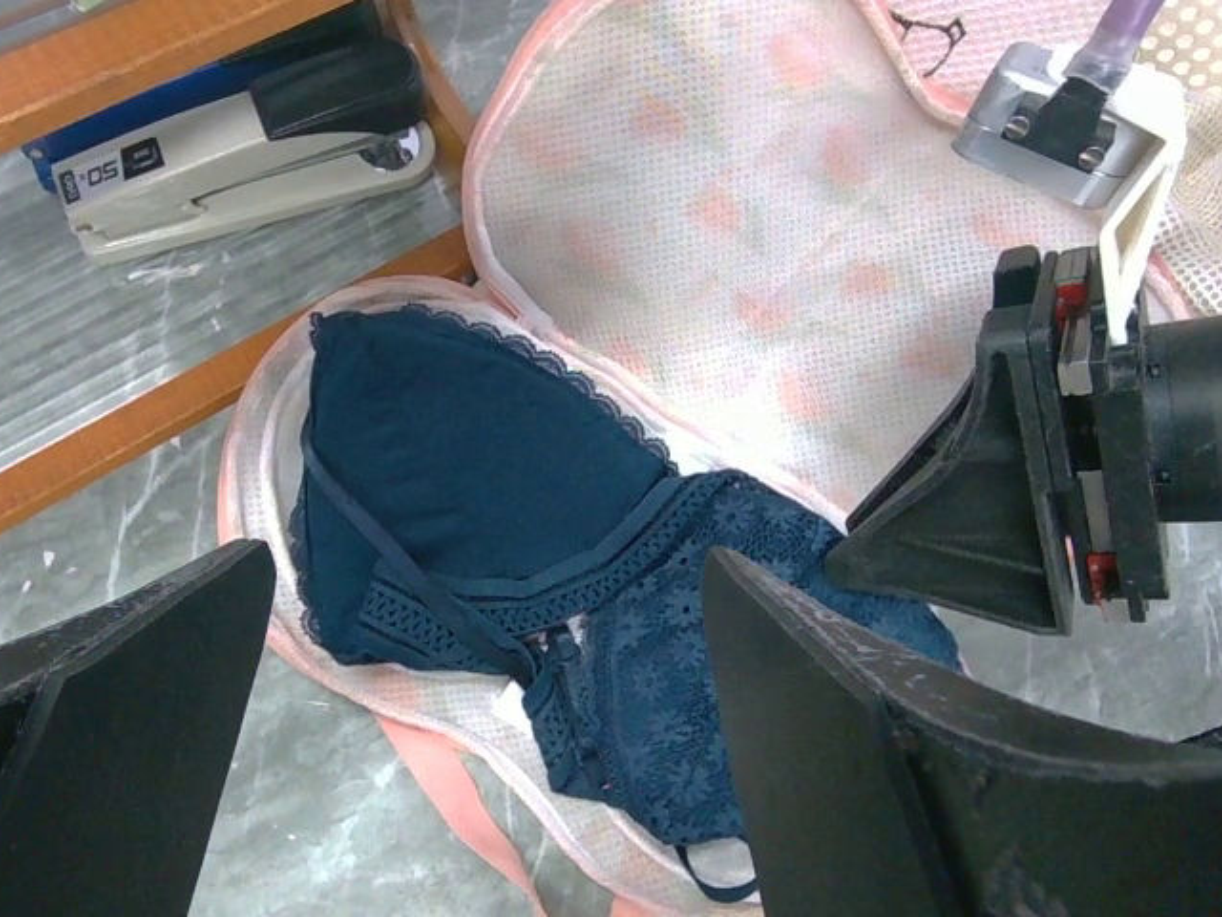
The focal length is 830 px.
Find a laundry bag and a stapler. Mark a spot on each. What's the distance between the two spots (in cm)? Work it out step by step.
Laundry bag: pixel (737, 230), depth ≈ 34.4 cm
Stapler: pixel (316, 142), depth ≈ 32.7 cm
Gap in the image plane ≈ 17.5 cm
Depth gap = 34.4 - 32.7 = 1.7 cm
Straight-line distance = sqrt(gap in the image plane^2 + depth gap^2) = sqrt(17.5^2 + 1.7^2) = 17.6 cm
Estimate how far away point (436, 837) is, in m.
0.330
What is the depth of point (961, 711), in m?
0.076
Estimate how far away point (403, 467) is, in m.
0.318
